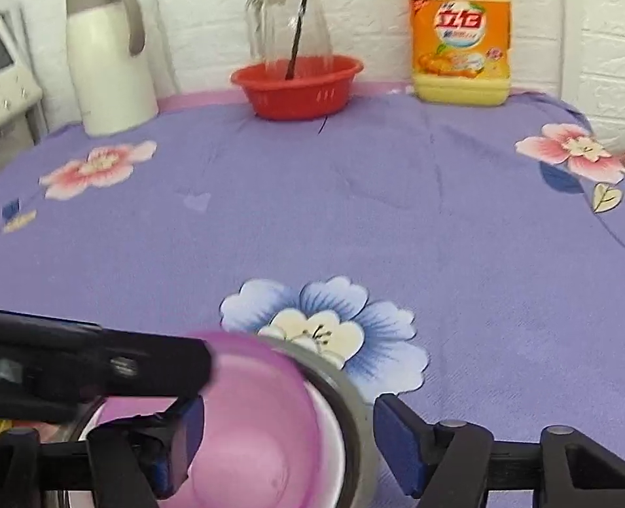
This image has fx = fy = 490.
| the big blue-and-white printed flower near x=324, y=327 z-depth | 11.8 inches |
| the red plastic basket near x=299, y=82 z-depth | 22.7 inches |
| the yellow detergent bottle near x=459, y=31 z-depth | 23.0 inches |
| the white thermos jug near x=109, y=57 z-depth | 25.4 inches |
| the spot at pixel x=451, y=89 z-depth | 24.9 inches |
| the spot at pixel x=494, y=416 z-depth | 9.0 inches |
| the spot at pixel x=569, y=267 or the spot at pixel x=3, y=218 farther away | the spot at pixel x=3, y=218 |
